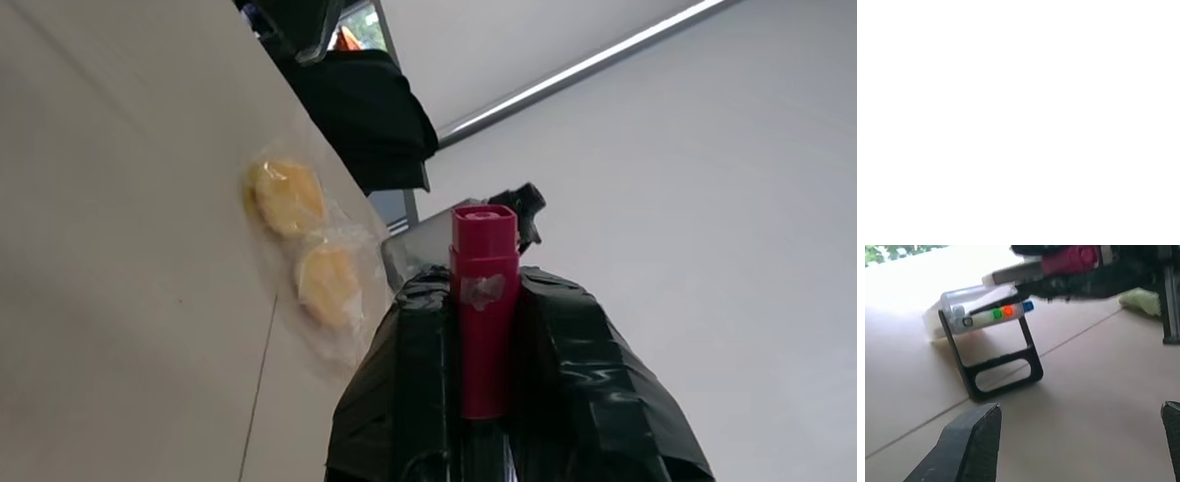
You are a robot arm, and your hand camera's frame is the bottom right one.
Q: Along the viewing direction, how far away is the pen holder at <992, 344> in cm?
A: approx. 40.0 cm
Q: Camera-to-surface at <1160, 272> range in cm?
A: approx. 18.3 cm
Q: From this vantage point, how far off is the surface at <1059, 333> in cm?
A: approx. 42.5 cm
